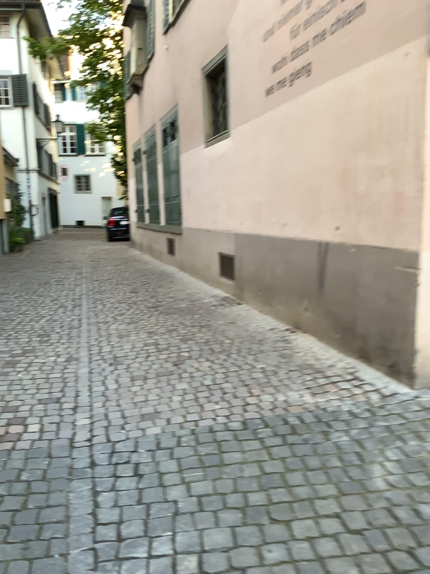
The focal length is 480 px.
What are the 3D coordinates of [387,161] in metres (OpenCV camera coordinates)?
(1.18, -0.81, 3.24)

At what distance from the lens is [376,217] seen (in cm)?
339

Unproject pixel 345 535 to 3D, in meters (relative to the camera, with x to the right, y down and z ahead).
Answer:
(0.50, 0.98, 1.82)

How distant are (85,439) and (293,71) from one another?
363 cm

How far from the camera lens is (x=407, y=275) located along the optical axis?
3.13 metres

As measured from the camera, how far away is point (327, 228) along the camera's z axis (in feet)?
13.3

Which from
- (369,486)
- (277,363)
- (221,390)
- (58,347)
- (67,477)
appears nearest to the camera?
(369,486)

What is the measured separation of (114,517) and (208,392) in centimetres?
136

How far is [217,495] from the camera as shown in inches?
83.3

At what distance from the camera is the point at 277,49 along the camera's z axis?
467cm

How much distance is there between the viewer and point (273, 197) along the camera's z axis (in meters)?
4.94

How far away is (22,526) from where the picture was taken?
6.31ft

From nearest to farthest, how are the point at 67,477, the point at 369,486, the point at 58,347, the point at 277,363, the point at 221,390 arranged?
the point at 369,486 < the point at 67,477 < the point at 221,390 < the point at 277,363 < the point at 58,347

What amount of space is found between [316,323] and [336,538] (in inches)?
102

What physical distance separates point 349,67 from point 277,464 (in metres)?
2.90

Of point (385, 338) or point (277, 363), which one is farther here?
point (277, 363)

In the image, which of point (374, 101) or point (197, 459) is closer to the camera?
point (197, 459)

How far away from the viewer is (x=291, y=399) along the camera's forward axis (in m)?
3.09

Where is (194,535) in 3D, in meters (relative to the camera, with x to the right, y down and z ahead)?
(-0.08, 1.00, 1.87)

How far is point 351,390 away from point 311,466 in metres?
0.96

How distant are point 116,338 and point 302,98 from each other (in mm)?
2824

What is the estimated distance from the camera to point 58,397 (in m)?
3.24

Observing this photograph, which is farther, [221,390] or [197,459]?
[221,390]
